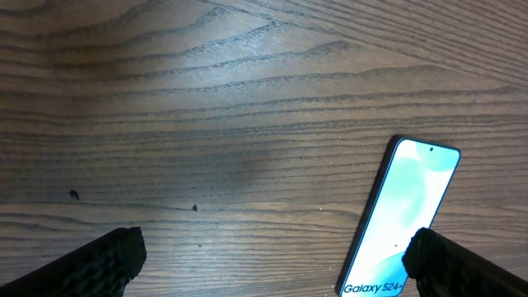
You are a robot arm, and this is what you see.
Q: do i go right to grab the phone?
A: yes
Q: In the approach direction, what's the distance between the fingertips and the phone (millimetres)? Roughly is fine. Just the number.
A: 121
